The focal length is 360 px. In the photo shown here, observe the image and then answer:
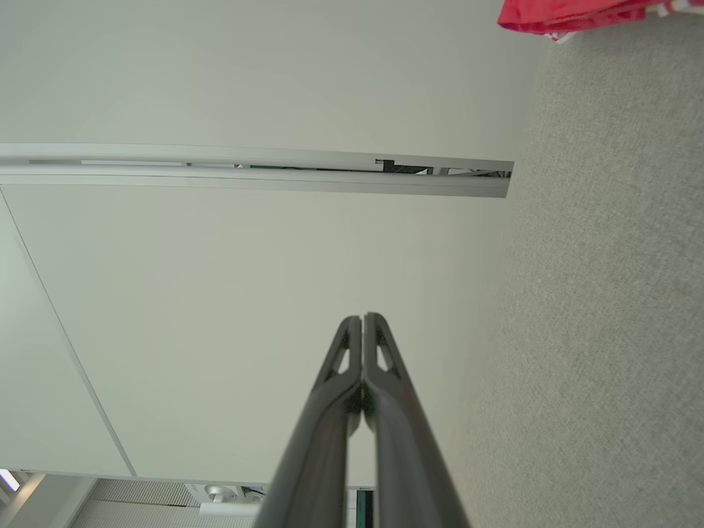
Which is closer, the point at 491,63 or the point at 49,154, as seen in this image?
the point at 491,63

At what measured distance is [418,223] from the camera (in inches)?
27.32

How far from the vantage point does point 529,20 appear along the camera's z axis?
7.71 inches

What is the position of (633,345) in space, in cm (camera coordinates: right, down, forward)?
(14.2, 4.1, 17.6)

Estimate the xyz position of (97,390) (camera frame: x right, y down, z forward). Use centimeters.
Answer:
(-68.5, 34.2, 97.4)

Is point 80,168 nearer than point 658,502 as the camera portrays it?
No

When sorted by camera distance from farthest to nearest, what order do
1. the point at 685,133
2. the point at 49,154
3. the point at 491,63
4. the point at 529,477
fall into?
the point at 49,154 → the point at 491,63 → the point at 529,477 → the point at 685,133

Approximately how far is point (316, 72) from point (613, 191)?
0.512 meters

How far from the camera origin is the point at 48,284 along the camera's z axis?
818mm

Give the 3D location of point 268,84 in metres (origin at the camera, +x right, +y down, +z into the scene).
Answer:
(-0.138, -0.297, 0.596)

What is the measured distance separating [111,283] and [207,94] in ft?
1.575

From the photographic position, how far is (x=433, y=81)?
576 mm

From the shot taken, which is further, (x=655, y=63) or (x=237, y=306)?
(x=237, y=306)

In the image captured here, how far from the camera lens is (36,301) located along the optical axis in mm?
838

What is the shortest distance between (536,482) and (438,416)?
0.717m

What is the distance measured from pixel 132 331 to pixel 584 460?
0.935 meters

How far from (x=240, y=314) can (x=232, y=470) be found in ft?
2.006

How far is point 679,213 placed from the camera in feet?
0.501

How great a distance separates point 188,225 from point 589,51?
2.266 ft

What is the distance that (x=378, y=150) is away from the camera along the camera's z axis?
0.641m

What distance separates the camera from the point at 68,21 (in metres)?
0.557

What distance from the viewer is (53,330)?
87.9 centimetres

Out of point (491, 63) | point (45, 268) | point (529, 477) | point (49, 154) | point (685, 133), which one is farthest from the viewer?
point (45, 268)
